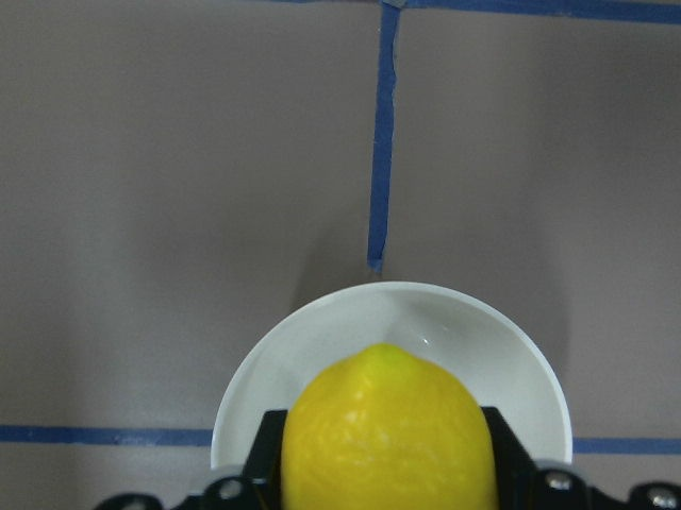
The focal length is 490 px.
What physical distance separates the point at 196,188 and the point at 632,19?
0.246m

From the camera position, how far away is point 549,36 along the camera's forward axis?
258mm

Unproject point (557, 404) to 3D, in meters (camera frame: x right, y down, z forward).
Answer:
(0.089, 0.062, 0.205)

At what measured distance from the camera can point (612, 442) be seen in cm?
28.5

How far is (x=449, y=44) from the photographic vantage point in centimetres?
25.7

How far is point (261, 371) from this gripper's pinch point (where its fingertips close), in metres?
0.082

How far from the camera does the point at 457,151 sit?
26.4 centimetres

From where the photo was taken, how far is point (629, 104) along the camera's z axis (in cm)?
26.3

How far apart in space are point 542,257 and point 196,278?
189mm

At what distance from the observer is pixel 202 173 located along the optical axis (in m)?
0.262

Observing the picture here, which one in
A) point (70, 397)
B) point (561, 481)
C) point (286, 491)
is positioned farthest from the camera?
point (70, 397)

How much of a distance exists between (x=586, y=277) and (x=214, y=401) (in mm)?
218

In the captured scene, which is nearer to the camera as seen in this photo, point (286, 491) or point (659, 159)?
point (286, 491)

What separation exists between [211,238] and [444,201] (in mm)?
127

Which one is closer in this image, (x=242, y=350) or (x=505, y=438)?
(x=505, y=438)

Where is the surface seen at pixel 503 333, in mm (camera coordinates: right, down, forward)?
(69, 33, 211)

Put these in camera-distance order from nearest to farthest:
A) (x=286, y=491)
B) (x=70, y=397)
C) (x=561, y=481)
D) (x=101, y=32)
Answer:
1. (x=561, y=481)
2. (x=286, y=491)
3. (x=101, y=32)
4. (x=70, y=397)

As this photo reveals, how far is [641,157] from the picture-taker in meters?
0.267

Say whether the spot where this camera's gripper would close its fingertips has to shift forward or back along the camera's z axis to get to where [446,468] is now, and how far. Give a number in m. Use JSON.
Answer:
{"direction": "back", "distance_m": 0.033}

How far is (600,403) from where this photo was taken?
0.282m

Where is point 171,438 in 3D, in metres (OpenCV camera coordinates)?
(-0.096, 0.103, 0.278)

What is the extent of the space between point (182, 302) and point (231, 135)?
9.4 cm

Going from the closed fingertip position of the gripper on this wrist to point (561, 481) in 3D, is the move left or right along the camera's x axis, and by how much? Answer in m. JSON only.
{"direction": "right", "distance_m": 0.036}

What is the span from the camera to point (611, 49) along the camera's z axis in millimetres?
259

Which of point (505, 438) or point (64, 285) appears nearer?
point (505, 438)

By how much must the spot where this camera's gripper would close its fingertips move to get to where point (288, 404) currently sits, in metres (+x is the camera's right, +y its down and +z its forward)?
(-0.040, 0.020, 0.098)

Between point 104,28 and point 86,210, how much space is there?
0.095 m
